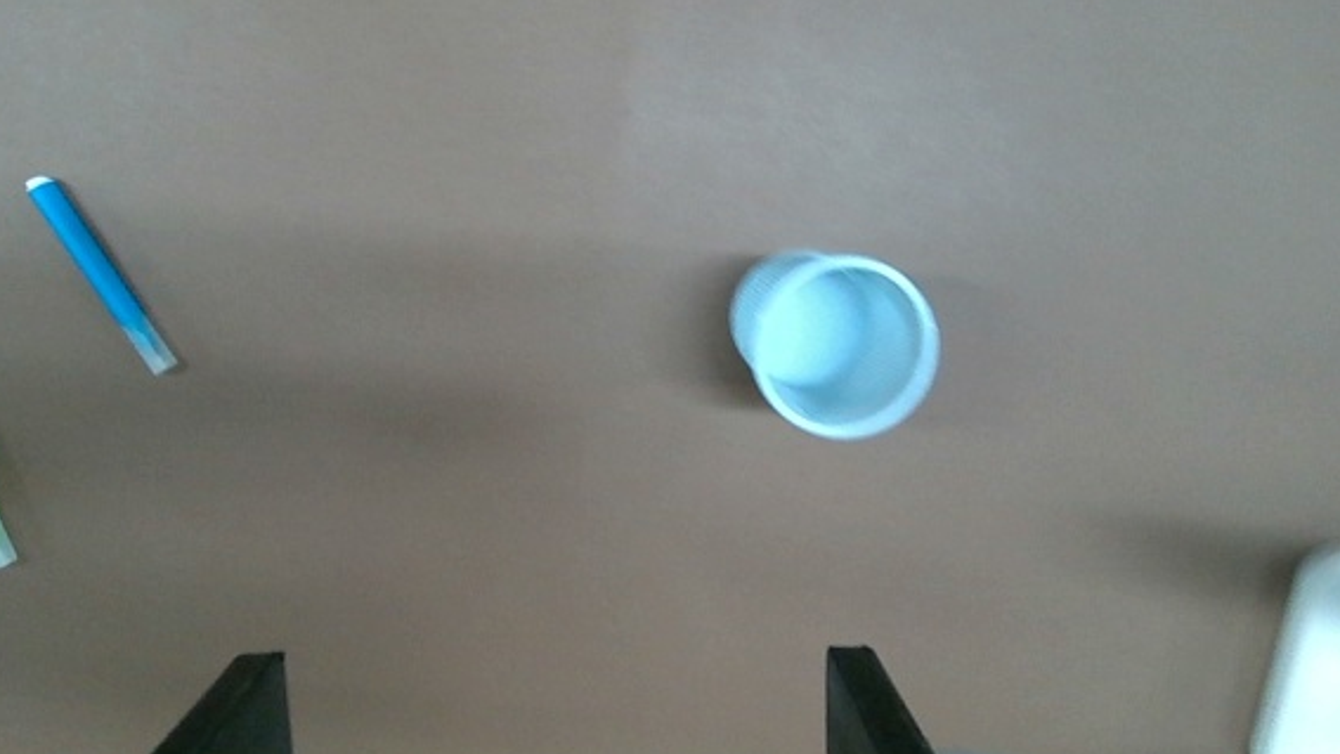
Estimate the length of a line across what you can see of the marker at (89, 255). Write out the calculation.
Physical size ≈ 13.0 cm
Opposite edges: (37, 177), (165, 370)
Apparent size = √((165 − 37)² + (370 − 177)²) = 232 px
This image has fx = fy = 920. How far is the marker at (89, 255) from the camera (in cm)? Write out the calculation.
Distance from the camera = focal length × physical size / apparent size = 920 × 13.0 / 232 = 51.6 cm
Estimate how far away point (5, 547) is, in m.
0.56
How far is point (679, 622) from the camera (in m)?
0.57
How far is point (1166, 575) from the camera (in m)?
0.56
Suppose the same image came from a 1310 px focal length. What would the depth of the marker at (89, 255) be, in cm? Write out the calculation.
Distance from the camera = focal length × physical size / apparent size = 1310 × 13.0 / 232 = 73.4 cm
